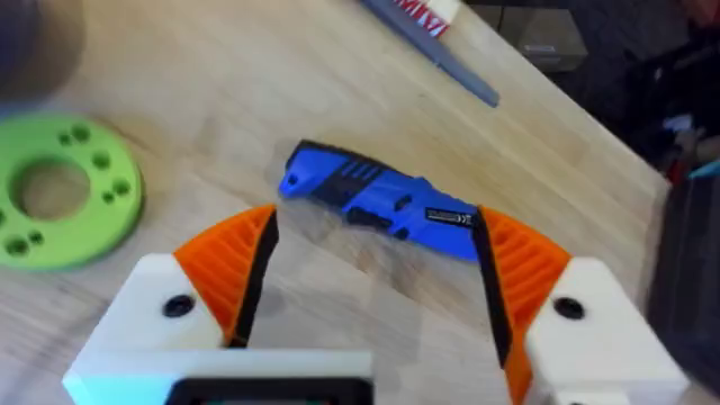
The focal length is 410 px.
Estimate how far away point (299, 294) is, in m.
0.300
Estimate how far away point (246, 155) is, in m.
0.305
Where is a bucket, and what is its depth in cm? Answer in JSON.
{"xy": [14, 34], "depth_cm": 21.9}
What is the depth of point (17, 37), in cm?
22.3
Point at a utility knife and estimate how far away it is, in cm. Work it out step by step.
Position in the image: (377, 205)
Edge pixels: (375, 228), (397, 172)
Size in the image = sqrt((397 - 375)**2 + (228 - 172)**2) = 60 px
True size ~ 4.6 cm
Depth = focal length * true size / size in the image = 410 * 4.6 / 60 = 31.4 cm
